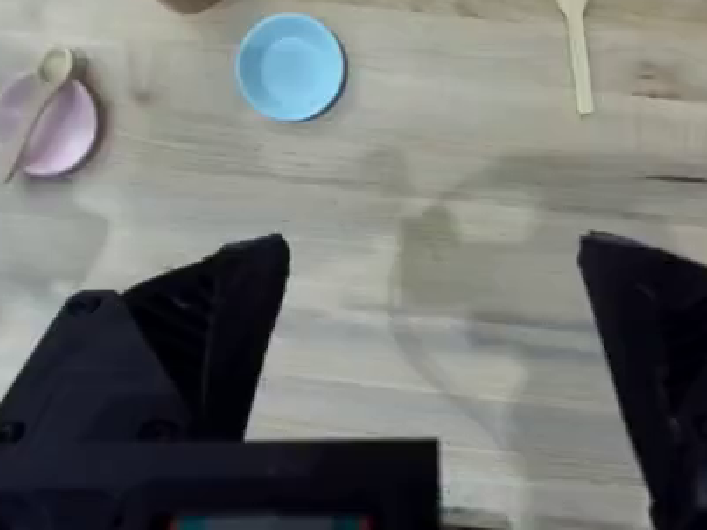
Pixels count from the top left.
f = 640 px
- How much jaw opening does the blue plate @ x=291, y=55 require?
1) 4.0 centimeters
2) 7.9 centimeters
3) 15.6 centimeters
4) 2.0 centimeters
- 2) 7.9 centimeters
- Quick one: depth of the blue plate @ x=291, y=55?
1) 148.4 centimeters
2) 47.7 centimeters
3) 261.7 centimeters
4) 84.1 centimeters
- 2) 47.7 centimeters
